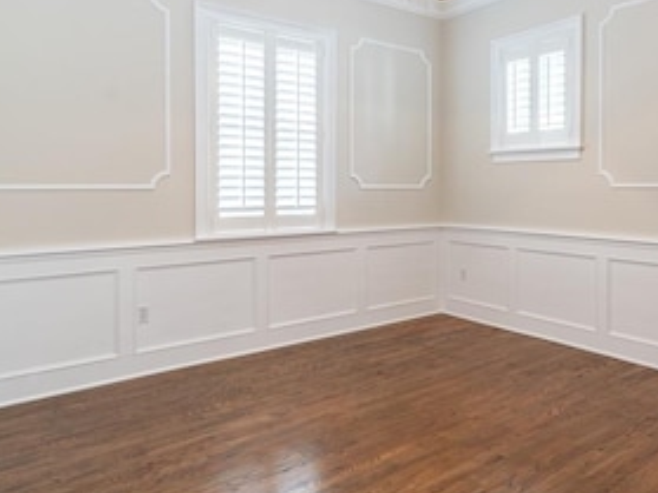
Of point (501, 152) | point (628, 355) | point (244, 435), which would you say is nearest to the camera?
point (244, 435)

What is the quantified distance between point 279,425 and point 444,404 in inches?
33.9

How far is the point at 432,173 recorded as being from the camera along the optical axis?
509 centimetres

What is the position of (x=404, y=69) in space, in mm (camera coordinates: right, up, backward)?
(678, 1523, -4845)

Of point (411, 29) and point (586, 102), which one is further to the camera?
point (411, 29)

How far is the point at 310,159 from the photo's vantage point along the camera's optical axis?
4517 millimetres

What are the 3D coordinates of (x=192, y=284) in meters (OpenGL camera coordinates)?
(-0.83, -0.23, -4.12)

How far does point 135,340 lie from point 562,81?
3.35 m

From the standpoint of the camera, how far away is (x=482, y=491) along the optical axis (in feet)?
7.50

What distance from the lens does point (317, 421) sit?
123 inches

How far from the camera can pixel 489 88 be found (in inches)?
180

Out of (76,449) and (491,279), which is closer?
(76,449)

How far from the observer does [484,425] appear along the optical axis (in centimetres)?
286

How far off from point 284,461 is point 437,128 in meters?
3.28

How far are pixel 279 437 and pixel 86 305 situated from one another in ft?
5.02

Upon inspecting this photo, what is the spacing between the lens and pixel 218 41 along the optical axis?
4076 millimetres

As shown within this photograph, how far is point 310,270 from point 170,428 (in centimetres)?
165

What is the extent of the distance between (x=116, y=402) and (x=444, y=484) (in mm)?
1994

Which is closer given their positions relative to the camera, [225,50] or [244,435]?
[244,435]

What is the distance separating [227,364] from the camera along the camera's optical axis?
4116 mm

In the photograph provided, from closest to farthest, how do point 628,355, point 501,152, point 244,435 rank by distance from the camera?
1. point 244,435
2. point 628,355
3. point 501,152

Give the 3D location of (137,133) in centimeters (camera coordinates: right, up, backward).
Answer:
(-111, 72, -388)

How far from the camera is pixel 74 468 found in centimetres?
285
